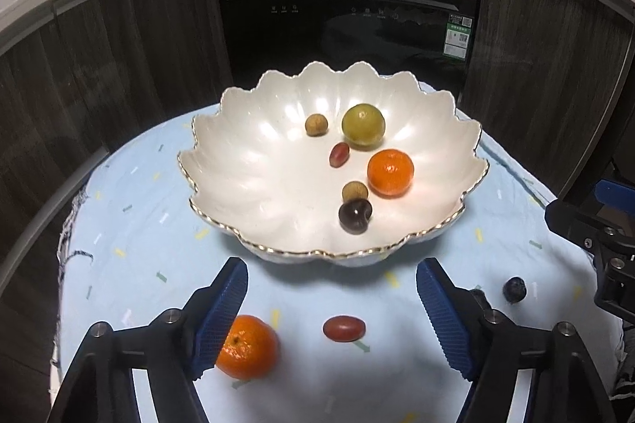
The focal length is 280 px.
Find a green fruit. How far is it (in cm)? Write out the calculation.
Position in the image: (362, 124)
Opposite edges: (342, 127), (385, 127)
Apparent span = 385 - 342 = 43 px
Physical span ≈ 4.7 cm
Depth = focal length × physical span / apparent span = 280 × 4.7 / 43 = 30.6 cm
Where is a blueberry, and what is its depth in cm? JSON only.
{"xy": [513, 289], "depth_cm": 17.7}
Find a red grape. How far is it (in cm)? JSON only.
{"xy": [344, 329], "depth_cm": 17.0}
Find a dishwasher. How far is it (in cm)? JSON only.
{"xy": [347, 26], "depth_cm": 48.5}
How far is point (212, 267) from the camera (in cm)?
21.6
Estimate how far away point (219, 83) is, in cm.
71.8
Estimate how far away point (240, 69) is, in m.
0.68
